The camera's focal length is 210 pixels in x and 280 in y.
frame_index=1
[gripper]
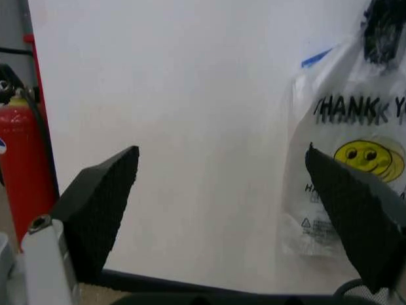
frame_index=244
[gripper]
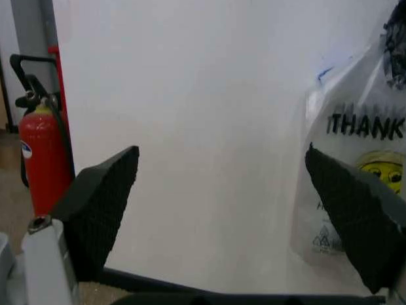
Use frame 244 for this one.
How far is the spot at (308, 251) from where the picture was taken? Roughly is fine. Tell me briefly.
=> Somewhere near 0.49 meters.
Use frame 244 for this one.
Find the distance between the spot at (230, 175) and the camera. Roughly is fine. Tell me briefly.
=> Depth: 0.53 meters.
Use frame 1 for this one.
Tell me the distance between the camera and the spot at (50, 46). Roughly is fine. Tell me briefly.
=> Approximately 0.51 meters.
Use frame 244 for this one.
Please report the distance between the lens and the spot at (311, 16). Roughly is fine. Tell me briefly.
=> It's about 0.43 meters away.
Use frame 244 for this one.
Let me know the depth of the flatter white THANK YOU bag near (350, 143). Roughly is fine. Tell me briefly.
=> Estimated at 0.44 meters.
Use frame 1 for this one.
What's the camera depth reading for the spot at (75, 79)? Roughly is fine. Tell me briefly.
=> Around 0.52 meters.
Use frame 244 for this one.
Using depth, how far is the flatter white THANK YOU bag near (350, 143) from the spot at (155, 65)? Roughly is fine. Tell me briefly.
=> Best guess: 0.45 meters.
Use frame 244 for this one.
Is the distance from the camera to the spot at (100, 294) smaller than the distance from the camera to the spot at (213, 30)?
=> No.
